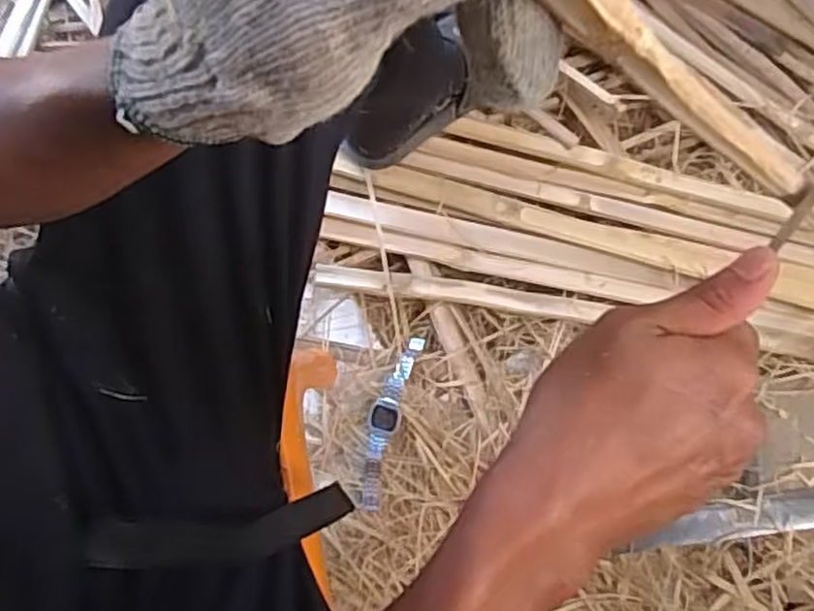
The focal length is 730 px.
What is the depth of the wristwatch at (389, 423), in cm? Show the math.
Endpoints: (409, 339), (360, 508)
Actual span ≈ 18.4 cm
Span in pixels = √((409 - 360)² + (508 - 339)²) = 176 px
Depth = focal length · actual span / span in pixels = 730 · 18.4 / 176 = 76.3 cm
